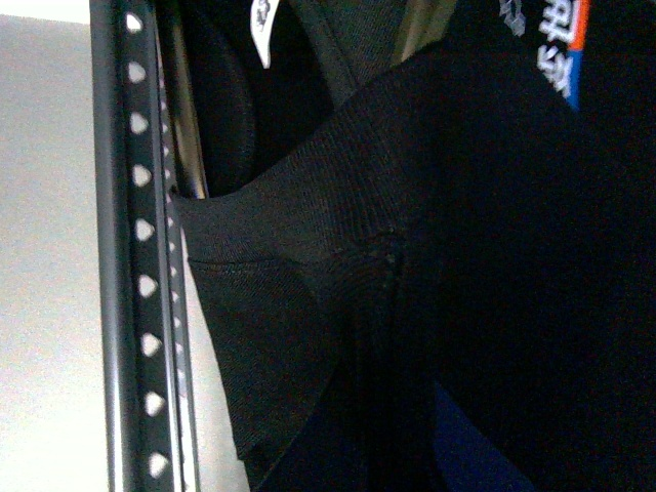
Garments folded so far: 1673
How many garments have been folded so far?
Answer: 1673 garments
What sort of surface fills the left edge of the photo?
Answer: A plain, pale grey surface fills the left edge.
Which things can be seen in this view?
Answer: Dark fabric, a metal strip with holes, a pale wall-like surface, and partly visible printed markings
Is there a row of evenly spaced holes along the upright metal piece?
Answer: Yes, a row of holes runs along it.
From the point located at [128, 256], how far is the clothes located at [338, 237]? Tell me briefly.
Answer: 13.0 in
